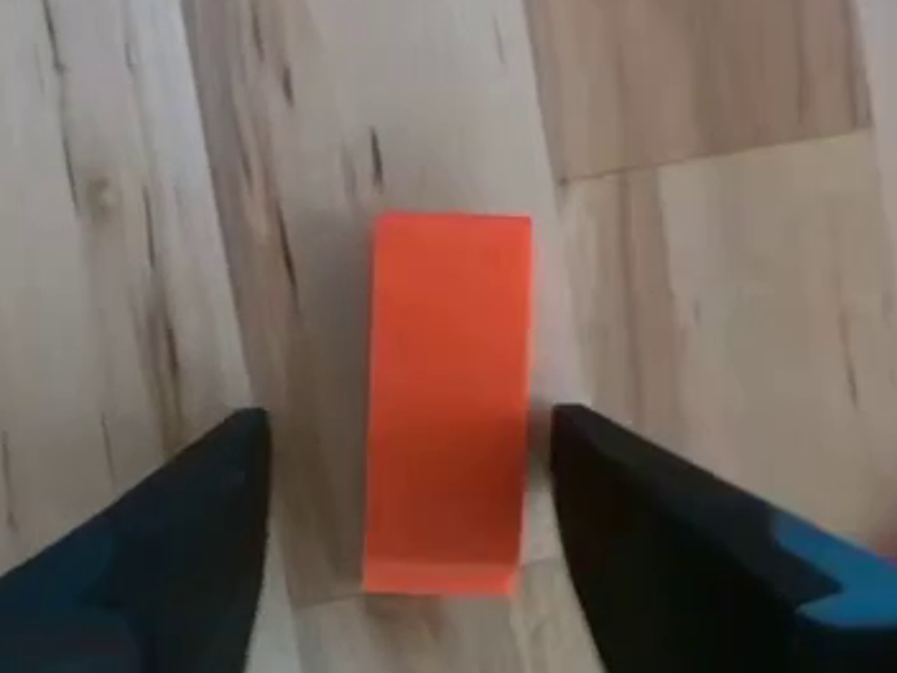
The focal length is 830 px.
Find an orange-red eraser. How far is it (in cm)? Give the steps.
Location: (444, 401)
Edges: (443, 596), (454, 213)
Apparent size = sqrt((454 - 443)^2 + (596 - 213)^2) = 383 px
Real size ≈ 4.3 cm
Depth = focal length * real size / apparent size = 830 * 4.3 / 383 = 9.3 cm
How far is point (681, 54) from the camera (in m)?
0.100
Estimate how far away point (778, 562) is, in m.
0.066
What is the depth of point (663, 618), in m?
0.077
